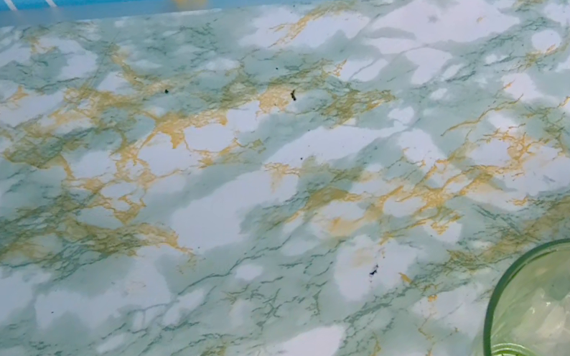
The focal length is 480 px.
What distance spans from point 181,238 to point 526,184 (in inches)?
10.04

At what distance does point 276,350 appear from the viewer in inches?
12.30

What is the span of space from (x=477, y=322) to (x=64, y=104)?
0.355 m

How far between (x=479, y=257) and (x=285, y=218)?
141mm

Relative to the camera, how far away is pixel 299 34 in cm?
43.8

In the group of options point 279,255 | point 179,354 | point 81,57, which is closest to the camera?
point 179,354

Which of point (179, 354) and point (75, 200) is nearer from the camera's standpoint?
point (179, 354)

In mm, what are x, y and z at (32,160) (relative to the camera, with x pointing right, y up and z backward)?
(-182, 12, -409)

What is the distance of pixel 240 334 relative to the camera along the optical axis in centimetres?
32.1

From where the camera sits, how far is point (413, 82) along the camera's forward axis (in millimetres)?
397

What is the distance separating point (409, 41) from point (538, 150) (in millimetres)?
145

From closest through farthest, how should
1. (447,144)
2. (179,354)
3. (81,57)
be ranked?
(179,354), (447,144), (81,57)

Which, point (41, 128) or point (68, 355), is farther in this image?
point (41, 128)

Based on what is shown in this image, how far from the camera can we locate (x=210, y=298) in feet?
1.100

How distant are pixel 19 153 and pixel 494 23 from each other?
0.402 m

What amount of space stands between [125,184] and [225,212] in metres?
0.078

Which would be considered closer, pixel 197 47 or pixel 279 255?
pixel 279 255

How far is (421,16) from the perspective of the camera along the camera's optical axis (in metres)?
0.431

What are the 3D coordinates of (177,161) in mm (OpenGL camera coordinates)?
(-76, 12, -391)

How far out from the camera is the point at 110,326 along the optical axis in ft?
1.107

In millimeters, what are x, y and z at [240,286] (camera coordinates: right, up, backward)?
(-26, -69, -336)

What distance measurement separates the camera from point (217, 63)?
1.421ft

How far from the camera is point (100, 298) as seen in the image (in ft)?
1.139
